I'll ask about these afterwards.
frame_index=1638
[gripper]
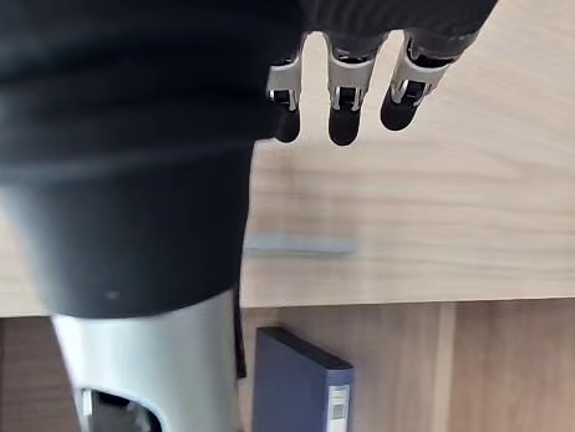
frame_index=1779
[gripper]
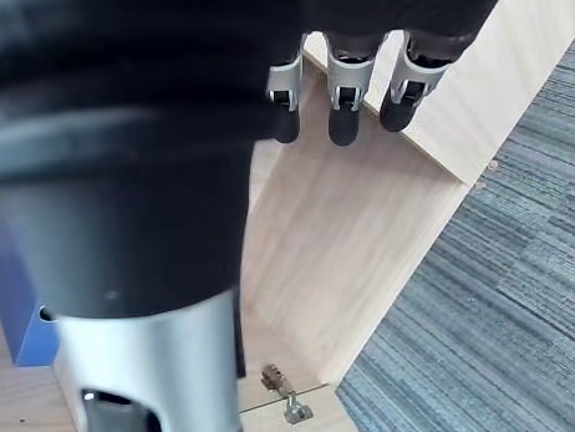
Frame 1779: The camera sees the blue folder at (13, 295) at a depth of 411 mm.
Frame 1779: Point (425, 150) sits 455 mm from the camera.
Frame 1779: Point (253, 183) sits 796 mm from the camera.
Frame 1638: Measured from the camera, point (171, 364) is 68 mm away.
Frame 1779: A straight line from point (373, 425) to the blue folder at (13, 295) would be 583 mm long.
